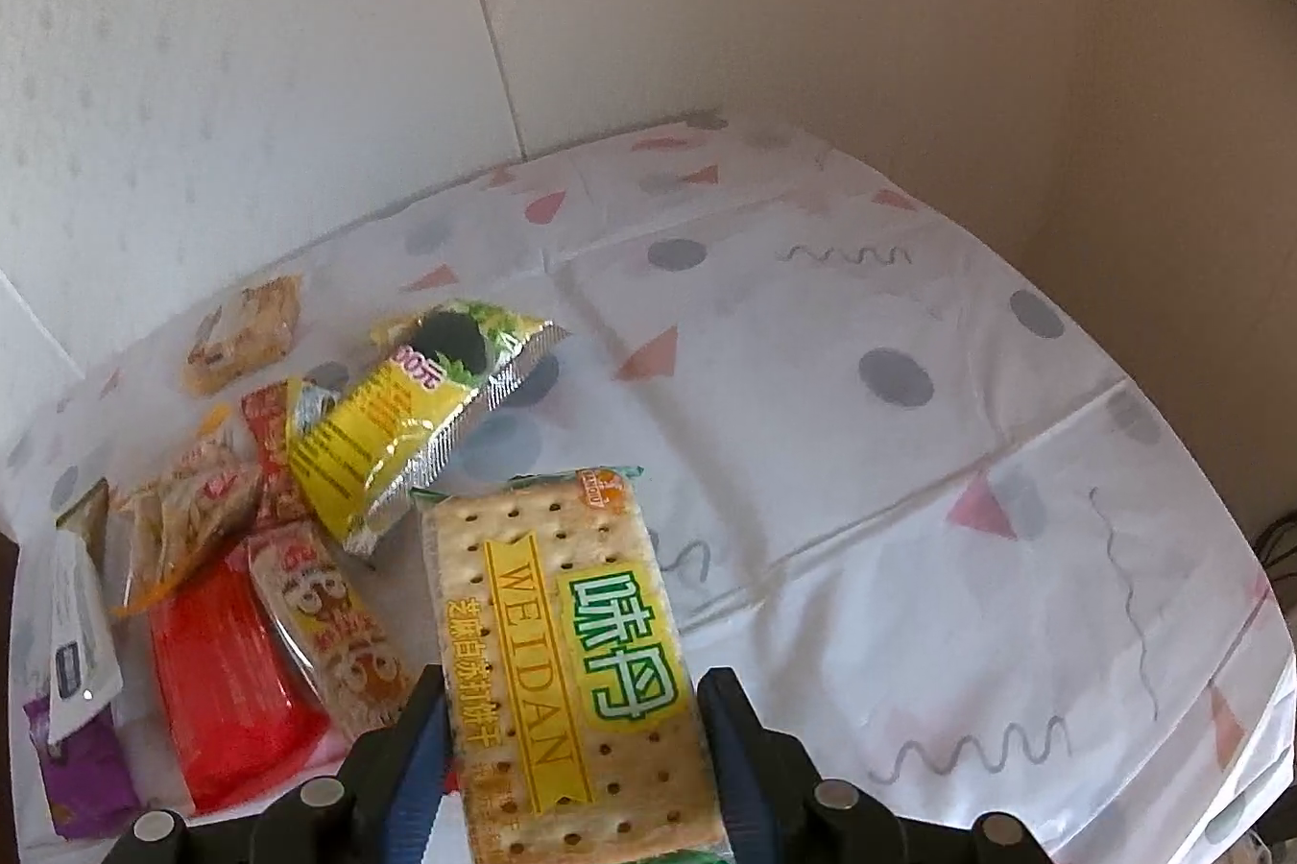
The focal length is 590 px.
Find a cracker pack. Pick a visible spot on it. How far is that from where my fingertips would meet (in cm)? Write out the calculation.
Where the fingertips would meet: pixel (584, 681), depth ~ 12.9 cm
Cracker pack: pixel (577, 729), depth ~ 10.2 cm
Ahead = object depth - fingertip depth = 10.2 - 12.9 = -2.7 cm
Right of the fingertips ~ -0.1 cm
Down from the fingertips ~ 0.2 cm
Total distance = sqrt(ahead**2 + right**2 + down**2) = sqrt((-2.7)**2 + (-0.1)**2 + 0.2**2) = 2.7 cm
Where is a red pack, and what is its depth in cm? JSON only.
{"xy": [246, 724], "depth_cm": 15.3}
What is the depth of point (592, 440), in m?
0.20
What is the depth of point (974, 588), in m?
0.15
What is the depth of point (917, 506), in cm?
16.9
